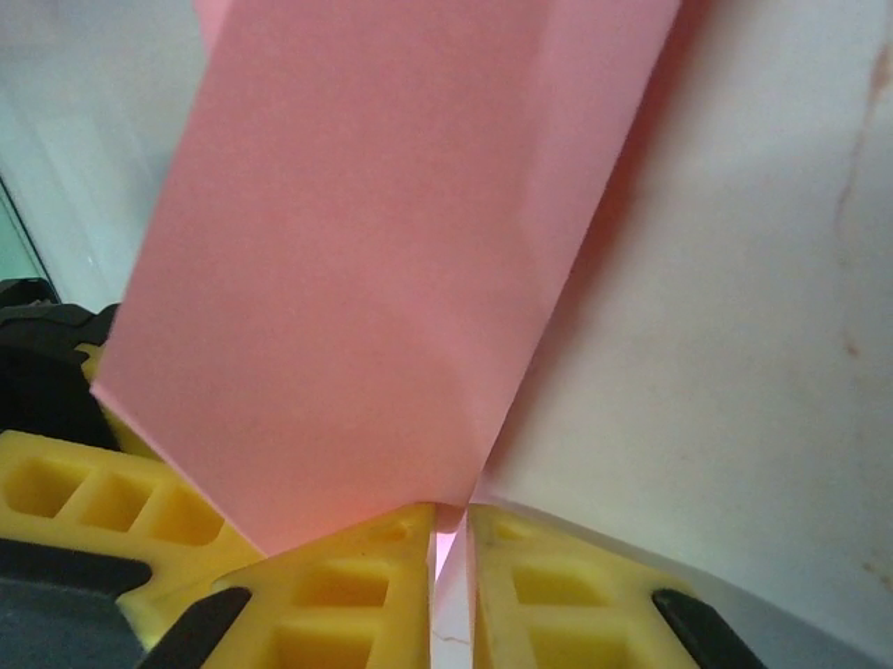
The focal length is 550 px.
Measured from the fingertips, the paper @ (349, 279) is 5.0 cm away.
